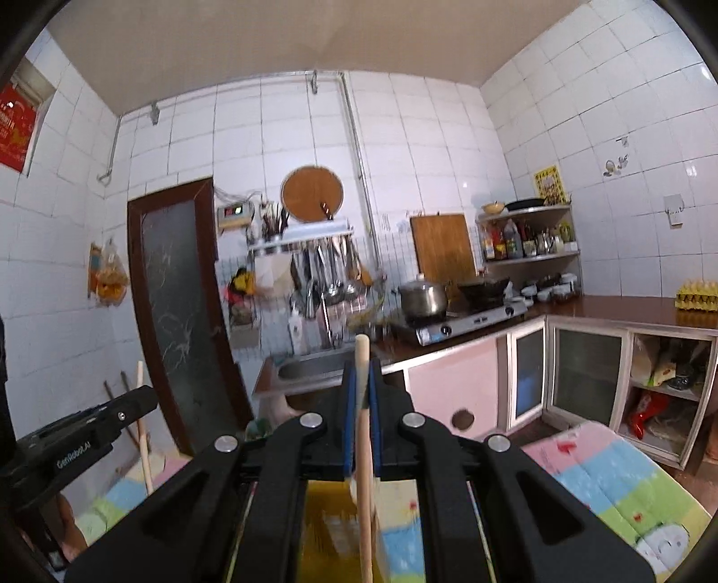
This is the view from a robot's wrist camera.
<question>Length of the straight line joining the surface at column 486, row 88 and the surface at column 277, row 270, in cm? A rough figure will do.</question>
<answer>244</answer>
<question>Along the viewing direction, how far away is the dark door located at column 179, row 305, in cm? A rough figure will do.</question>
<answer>140</answer>
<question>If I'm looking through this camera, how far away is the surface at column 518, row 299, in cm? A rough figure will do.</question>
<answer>145</answer>
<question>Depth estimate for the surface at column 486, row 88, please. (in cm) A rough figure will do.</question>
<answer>183</answer>
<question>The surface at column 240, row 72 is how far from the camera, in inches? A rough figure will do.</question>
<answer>52</answer>
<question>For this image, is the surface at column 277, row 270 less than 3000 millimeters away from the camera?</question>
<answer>Yes.</answer>
